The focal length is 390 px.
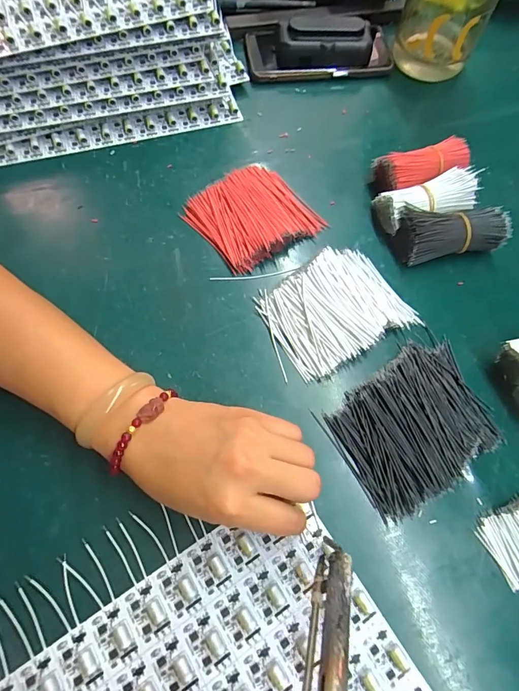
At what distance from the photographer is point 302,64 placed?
42.8 centimetres

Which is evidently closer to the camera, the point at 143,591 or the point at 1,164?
the point at 143,591

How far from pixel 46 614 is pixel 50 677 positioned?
0.032m

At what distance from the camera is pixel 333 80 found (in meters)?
0.438

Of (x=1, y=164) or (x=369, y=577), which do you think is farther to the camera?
(x=1, y=164)

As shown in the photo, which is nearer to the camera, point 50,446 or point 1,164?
point 50,446

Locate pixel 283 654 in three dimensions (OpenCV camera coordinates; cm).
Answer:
(1.5, 19.4, 24.2)

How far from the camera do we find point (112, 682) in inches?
9.14

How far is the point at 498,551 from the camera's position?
0.269m

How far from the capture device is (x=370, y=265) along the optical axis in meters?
0.352

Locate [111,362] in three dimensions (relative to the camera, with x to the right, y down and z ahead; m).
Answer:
(-0.101, 0.012, 0.264)

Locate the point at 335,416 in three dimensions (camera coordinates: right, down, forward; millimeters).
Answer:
(59, 55, 299)

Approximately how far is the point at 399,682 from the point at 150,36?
554 mm

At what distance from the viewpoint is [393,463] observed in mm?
283

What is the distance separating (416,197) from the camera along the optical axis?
0.349m

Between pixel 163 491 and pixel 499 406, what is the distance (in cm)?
26.8

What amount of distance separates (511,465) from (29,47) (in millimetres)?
533

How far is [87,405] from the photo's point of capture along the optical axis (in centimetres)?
24.1

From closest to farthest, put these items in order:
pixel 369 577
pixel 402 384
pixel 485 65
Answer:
1. pixel 369 577
2. pixel 402 384
3. pixel 485 65

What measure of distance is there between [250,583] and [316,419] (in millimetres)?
120

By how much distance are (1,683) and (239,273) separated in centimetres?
31.9

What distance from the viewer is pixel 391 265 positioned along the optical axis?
0.359m

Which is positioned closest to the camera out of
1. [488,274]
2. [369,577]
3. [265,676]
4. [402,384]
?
[265,676]
